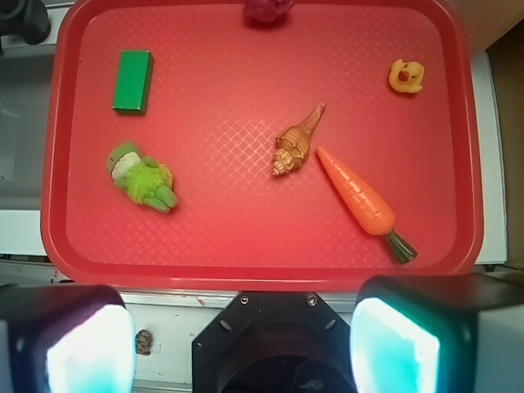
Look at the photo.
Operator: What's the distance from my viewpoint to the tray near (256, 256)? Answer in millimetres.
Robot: Its depth is about 271 mm.
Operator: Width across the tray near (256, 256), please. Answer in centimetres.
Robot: About 25.0 cm.
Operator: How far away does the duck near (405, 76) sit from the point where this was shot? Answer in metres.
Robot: It's 0.275 m away.
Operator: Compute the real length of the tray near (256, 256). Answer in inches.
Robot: Roughly 15.9 in.
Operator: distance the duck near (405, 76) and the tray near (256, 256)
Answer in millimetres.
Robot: Around 221 mm, point to point.
